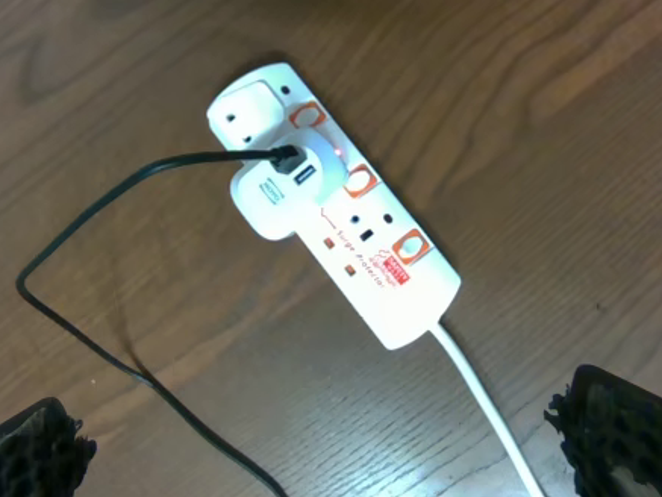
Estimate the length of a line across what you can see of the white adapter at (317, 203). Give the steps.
Physical size ≈ 20.6 cm
Endpoints: (224, 89), (423, 332)
Size in pixels = √((423 - 224)² + (332 - 89)²) = 314 px
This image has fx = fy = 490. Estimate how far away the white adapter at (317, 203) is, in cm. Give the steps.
Distance from the camera = focal length · physical size / size in pixels = 490 · 20.6 / 314 = 32.1 cm
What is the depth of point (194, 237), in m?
0.362
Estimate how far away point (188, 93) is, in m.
0.360
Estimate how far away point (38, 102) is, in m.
0.381
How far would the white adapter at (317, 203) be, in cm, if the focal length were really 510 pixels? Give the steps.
Distance from the camera = focal length · physical size / size in pixels = 510 · 20.6 / 314 = 33.5 cm
